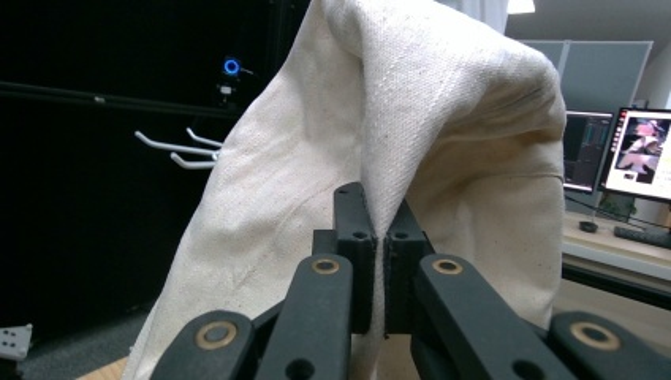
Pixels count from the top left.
**Find the real distance, not the image one, between the point at (133, 309) and the monitors at (632, 155).**
85.3 in

**When you look at this photo, can you tell me which of the two, the point at (636, 303) or the monitors at (632, 155), is positioned farther away from the camera that took it?**
the monitors at (632, 155)

**Need depth of the point at (670, 216) from the camera.**
56.8 in

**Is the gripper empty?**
No, there is something between its jaws.

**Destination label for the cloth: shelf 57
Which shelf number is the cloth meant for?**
Shelf 57

**If I'm looking through this camera, how far away is the point at (412, 79)?**
3.8 in

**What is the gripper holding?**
A cream-colored piece of fabric.

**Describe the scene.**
A dark gripper pinches a large piece of cream fabric that fills the middle of the view. Behind it on the left are a black backdrop, white prongs and a glowing blue ring. On the right, screens and a keyboard sit on a light surface.

